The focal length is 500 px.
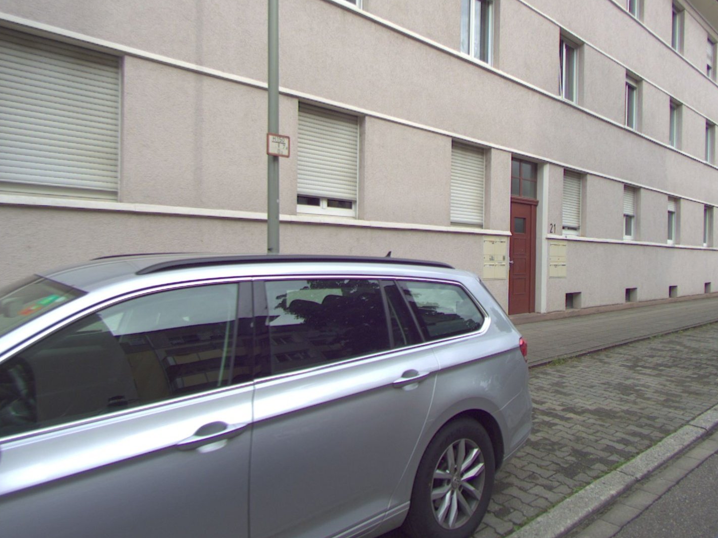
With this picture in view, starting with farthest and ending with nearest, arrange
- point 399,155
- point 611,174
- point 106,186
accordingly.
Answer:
point 611,174 > point 399,155 > point 106,186

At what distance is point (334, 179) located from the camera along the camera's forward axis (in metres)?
7.23

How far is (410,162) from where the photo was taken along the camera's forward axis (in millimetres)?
8057

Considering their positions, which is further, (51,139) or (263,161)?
(263,161)

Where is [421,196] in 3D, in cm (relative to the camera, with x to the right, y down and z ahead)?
(102, -115, 822)

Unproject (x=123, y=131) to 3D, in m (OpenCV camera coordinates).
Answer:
(-2.51, -1.41, 5.28)

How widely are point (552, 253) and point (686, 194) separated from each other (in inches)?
344

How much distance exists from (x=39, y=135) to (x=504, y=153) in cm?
773

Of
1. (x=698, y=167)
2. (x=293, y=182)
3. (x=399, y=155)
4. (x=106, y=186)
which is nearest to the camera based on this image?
(x=106, y=186)

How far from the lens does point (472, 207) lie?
30.8 feet

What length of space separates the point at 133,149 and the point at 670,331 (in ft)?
33.6

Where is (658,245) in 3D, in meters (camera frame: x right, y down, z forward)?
(9.04, -0.68, 15.07)

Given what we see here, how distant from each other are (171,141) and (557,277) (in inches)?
348

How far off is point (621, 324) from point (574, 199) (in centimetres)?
310

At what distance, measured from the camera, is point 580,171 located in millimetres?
12074

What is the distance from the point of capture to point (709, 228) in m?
19.0

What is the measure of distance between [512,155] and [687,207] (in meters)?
10.2

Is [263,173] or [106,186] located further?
[263,173]

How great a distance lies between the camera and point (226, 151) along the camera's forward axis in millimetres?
5977

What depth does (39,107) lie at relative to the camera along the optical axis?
16.0 ft

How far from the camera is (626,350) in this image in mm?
8108

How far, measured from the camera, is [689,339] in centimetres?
928
